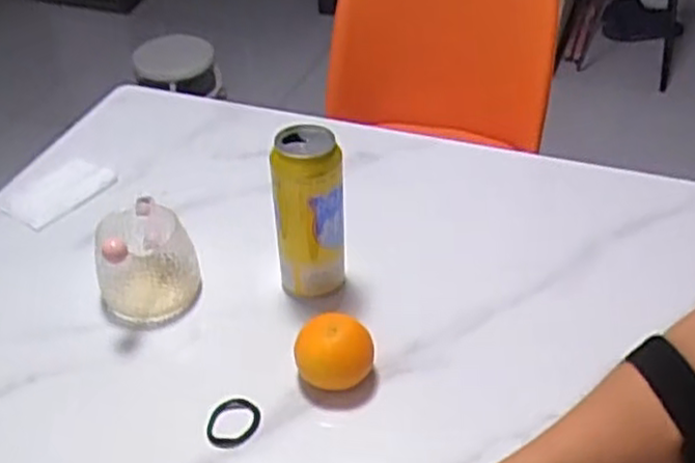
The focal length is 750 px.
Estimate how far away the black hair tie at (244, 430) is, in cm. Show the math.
Opposite edges: (206, 423), (260, 423)
True span ≈ 4.7 cm
Span in the image = 260 - 206 = 54 px
Distance from the camera = focal length × true span / span in the image = 750 × 4.7 / 54 = 65.3 cm
